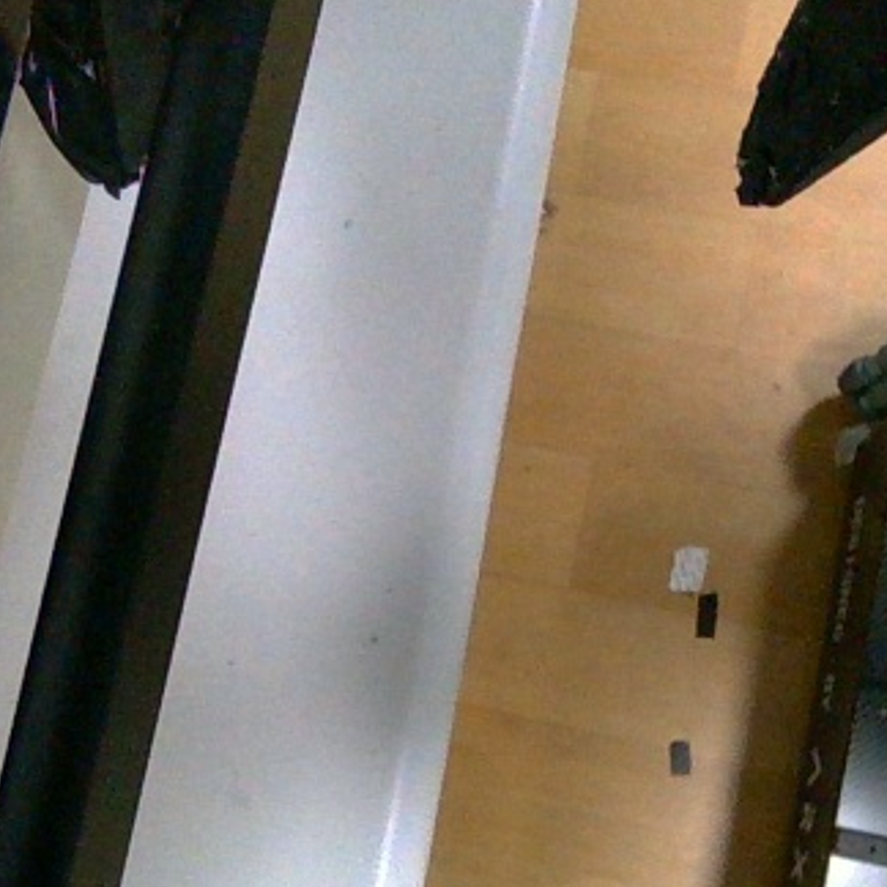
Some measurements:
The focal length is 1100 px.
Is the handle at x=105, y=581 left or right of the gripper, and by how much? 2.8 cm left
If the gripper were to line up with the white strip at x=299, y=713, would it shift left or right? Left
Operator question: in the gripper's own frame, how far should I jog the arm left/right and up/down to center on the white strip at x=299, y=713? 2.7 cm left, then 8.2 cm down
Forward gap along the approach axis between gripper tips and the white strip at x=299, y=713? Roughly 11.9 cm
